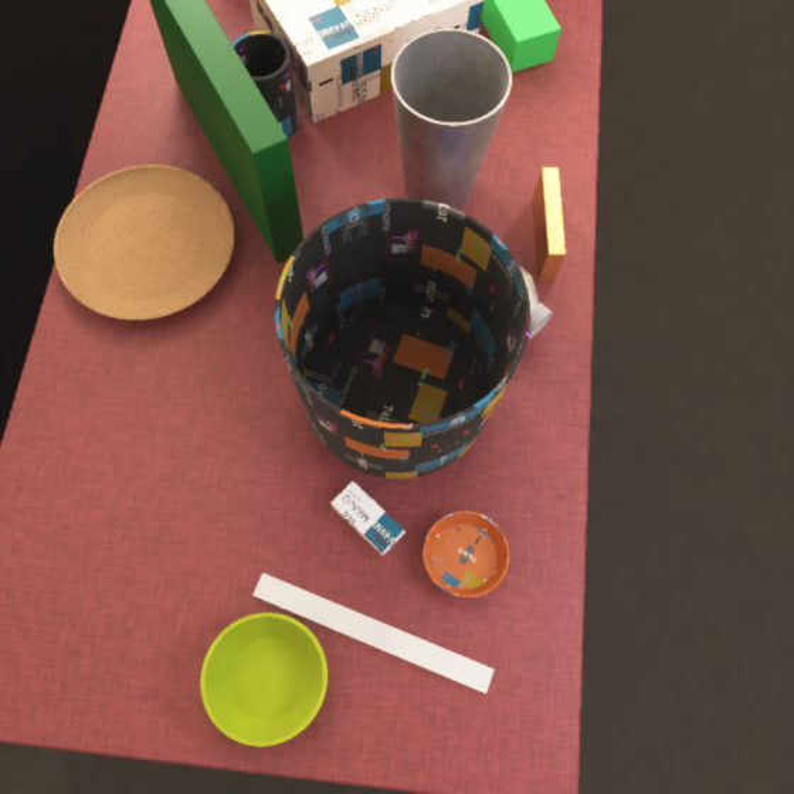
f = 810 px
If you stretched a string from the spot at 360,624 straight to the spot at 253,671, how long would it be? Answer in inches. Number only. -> 4
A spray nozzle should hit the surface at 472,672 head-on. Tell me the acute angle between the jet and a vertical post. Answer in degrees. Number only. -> 0
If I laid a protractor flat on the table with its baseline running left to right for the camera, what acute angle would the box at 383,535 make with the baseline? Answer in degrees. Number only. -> 44
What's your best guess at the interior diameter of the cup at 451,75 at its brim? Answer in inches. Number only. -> 4
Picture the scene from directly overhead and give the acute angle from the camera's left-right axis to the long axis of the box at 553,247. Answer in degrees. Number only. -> 90
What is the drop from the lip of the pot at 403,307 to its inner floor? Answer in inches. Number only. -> 6
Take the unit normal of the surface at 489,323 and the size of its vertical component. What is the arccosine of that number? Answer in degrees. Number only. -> 87
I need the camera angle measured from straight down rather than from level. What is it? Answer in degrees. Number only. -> 20
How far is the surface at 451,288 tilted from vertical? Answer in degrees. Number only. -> 3
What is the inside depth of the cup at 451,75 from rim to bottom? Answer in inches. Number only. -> 6
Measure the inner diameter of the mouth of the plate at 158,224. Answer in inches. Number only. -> 6
